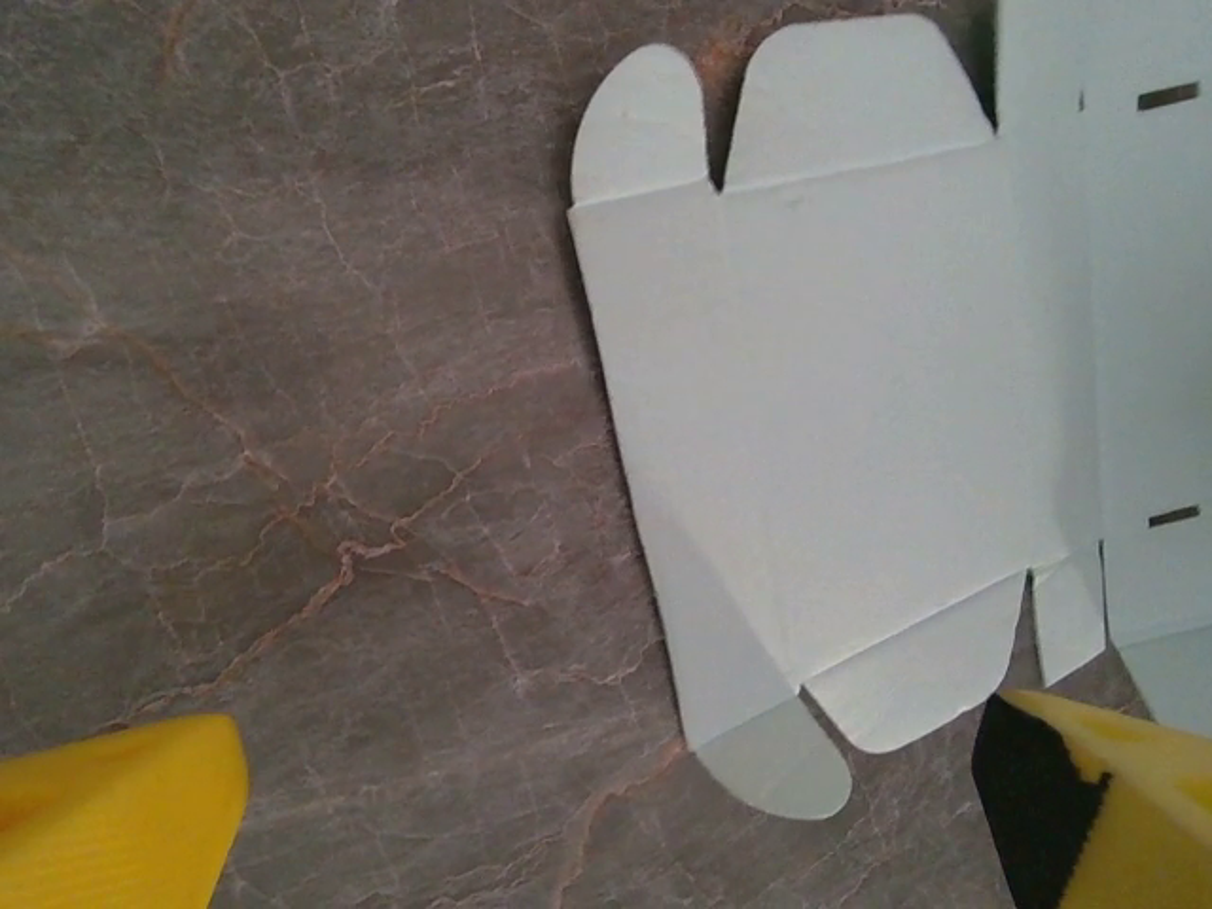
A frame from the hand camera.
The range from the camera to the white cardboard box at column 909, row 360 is 8.9 inches.
